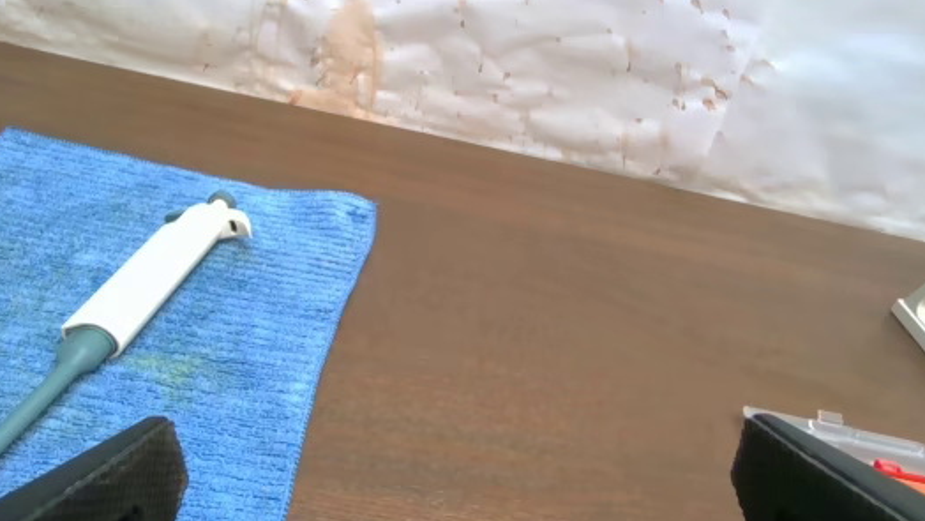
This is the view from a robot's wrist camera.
Prompt: What's the distance between the gripper's fingertips and the cloth seen at 246,382 (millimeters)? A rough figure will do. Reply in plain English.
Response: The distance separating the cloth seen at 246,382 from the fingertips is 232 millimeters.

Prompt: What's the distance between the gripper's fingertips and the pipette seen at 131,309 (millimeters)? A rough figure will do. Reply in plain English.
Response: The distance separating the pipette seen at 131,309 from the fingertips is 269 millimeters.

